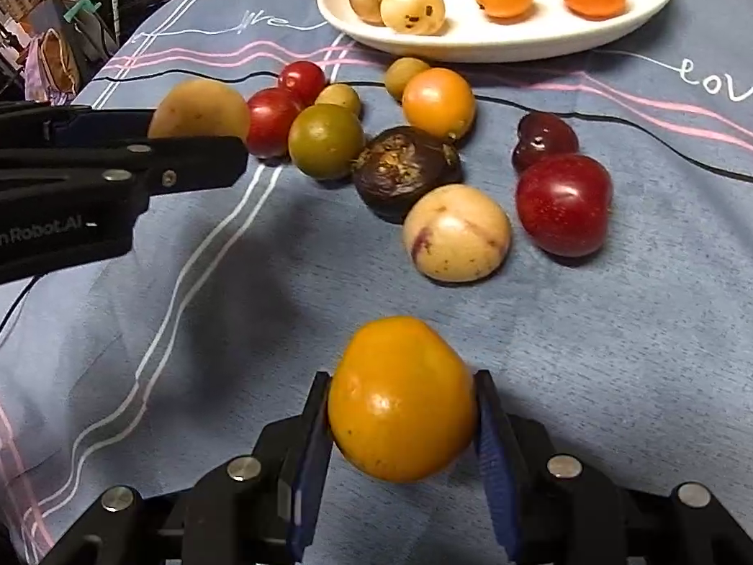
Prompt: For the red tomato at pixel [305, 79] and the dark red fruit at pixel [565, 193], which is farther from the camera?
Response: red tomato

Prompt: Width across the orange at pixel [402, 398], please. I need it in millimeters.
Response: 38

